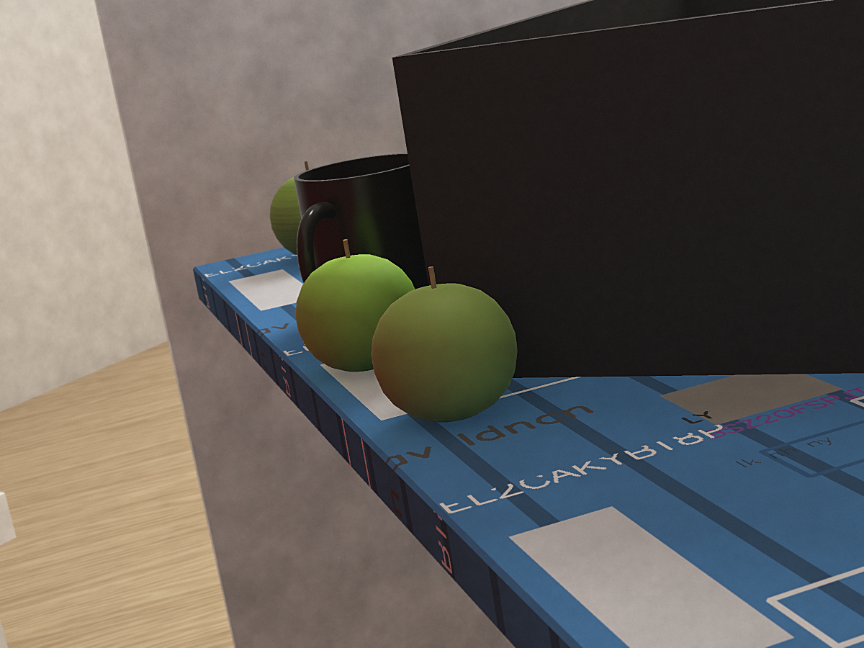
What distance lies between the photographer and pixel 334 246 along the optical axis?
2.657 ft

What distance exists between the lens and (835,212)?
59.4 cm

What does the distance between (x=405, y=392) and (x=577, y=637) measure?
0.212m

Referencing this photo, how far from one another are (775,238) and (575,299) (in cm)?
10.3

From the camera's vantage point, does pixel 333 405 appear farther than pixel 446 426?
Yes

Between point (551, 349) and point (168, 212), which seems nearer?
point (551, 349)

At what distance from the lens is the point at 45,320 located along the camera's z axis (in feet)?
12.255

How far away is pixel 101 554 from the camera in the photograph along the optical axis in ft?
8.354

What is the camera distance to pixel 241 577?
1.422 metres

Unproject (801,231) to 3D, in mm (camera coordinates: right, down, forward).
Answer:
(169, -42, 603)

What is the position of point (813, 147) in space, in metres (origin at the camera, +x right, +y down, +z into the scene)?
(0.171, -0.079, 0.589)

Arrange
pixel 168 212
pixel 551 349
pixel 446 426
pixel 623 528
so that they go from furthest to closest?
pixel 168 212 > pixel 551 349 > pixel 446 426 > pixel 623 528

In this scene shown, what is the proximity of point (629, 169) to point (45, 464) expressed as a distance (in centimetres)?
272.6

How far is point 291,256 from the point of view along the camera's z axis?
3.564 ft

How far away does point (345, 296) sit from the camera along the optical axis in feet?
2.311

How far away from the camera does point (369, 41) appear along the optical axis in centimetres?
135.2

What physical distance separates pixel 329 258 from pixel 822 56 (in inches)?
13.51

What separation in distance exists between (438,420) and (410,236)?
0.213 metres

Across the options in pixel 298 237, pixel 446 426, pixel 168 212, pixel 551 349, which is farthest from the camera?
pixel 168 212

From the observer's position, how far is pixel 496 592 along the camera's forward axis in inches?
18.94

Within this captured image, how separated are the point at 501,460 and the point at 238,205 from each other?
81.9cm

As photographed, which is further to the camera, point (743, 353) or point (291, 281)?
point (291, 281)

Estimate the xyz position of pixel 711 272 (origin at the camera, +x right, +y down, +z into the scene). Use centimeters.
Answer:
(13.2, -2.4, 62.5)
